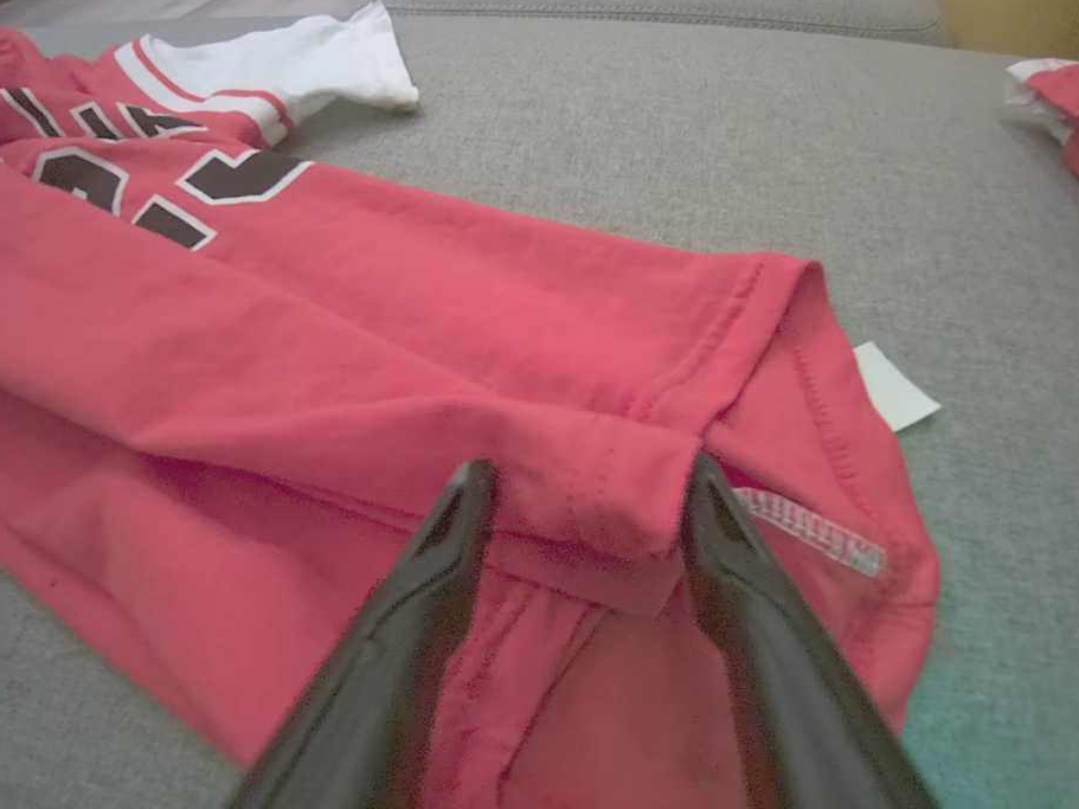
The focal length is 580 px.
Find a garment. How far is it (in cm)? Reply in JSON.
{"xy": [182, 372], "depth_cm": 13.1}
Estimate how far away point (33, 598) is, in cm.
12.1
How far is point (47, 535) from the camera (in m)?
0.124
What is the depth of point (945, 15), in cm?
50.4
